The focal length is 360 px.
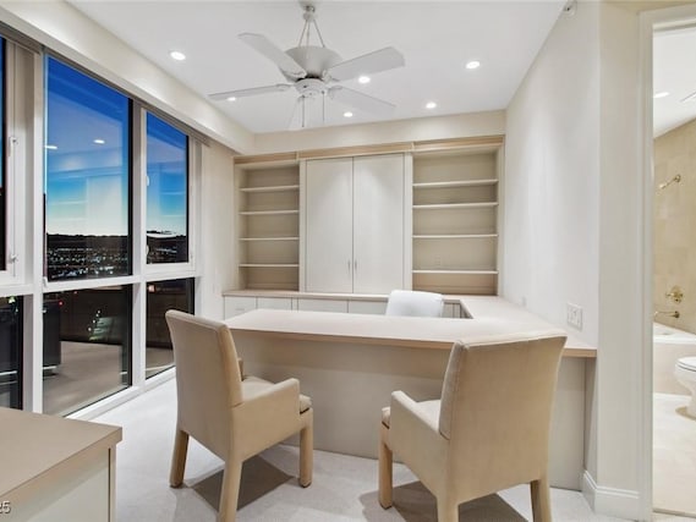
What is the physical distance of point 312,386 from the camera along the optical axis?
7.50 feet

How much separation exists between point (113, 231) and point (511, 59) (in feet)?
11.8

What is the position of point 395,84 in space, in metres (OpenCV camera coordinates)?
(0.42, -1.59, 3.24)

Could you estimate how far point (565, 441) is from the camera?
200 cm

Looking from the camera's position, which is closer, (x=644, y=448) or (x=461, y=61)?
(x=644, y=448)

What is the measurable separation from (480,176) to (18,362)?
4574 mm

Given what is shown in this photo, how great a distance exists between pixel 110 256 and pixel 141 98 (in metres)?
1.35

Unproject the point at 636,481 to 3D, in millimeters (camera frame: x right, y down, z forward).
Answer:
(1381, 1058, 1777)

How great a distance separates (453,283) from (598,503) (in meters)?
2.70

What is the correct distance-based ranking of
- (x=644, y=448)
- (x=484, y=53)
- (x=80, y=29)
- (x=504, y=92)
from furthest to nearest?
(x=504, y=92) → (x=484, y=53) → (x=80, y=29) → (x=644, y=448)

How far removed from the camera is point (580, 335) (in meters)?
2.00

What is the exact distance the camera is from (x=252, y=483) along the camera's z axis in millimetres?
1964

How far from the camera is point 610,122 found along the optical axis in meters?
1.79

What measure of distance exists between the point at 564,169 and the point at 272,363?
2204mm

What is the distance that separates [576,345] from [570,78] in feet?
5.07

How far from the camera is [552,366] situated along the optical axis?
151 cm

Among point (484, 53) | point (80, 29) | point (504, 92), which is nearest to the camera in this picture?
point (80, 29)

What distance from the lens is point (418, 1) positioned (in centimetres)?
218

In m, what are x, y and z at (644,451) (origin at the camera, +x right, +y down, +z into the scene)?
(1.40, 0.91, 1.76)

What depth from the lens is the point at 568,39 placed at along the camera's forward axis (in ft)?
7.25

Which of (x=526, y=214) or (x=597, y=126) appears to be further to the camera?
(x=526, y=214)

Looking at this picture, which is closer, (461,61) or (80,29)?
(80,29)

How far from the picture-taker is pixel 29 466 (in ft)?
2.13
